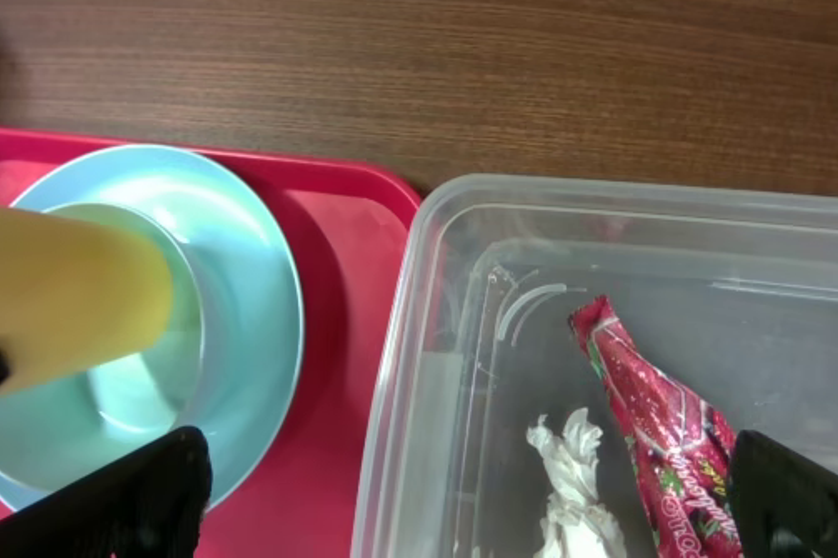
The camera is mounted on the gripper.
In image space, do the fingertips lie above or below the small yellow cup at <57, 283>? In the 2D image, the fingertips are below the small yellow cup at <57, 283>.
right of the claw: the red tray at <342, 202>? nope
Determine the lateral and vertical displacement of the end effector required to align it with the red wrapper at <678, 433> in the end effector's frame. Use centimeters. Aligning the claw with the red wrapper at <678, 433> in gripper coordinates takes 8.3 cm to the right and 8.1 cm down.
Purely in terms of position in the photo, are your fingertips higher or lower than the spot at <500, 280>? In the photo, the fingertips appear lower than the spot at <500, 280>.
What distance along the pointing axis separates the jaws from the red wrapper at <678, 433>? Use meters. Ignoring sideways offset, the red wrapper at <678, 433> is ahead of the fingertips along the gripper's pointing direction by 0.093 m.
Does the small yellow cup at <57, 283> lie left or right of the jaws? In the photo, the small yellow cup at <57, 283> is found to the left of the gripper.
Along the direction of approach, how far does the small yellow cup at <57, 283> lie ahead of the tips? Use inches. The forward offset of the small yellow cup at <57, 283> from the gripper's fingertips along the tool axis is 3.5 in.
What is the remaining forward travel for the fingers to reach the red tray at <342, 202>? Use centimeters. The gripper's remaining advance to be level with the red tray at <342, 202> is 18.1 cm.
